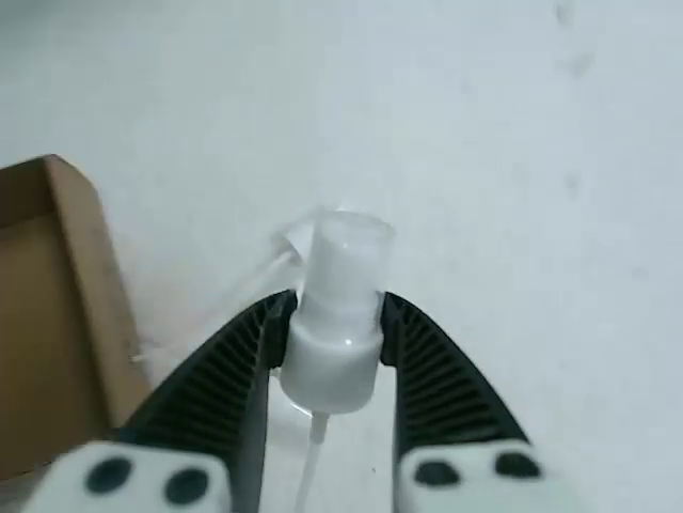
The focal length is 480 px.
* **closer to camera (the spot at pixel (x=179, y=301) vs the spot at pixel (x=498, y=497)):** the spot at pixel (x=498, y=497)
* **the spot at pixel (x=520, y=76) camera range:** 14.3 inches
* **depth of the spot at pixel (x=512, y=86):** 14.2 inches
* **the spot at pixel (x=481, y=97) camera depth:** 14.1 inches
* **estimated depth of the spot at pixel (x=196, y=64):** 14.3 inches
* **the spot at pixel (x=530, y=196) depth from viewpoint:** 13.1 inches
